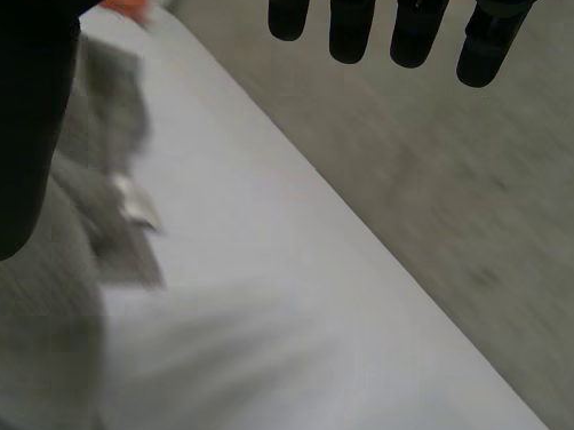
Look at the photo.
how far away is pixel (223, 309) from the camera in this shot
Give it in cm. Around 33.9 cm.
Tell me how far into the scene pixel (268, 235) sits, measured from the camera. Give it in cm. Depth: 46.6 cm.
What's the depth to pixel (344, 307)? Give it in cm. The camera is 45.0 cm from pixel (344, 307).
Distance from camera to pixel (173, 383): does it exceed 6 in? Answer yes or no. Yes.
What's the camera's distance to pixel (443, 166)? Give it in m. About 0.612 m.
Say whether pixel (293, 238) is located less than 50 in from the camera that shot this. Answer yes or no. Yes.
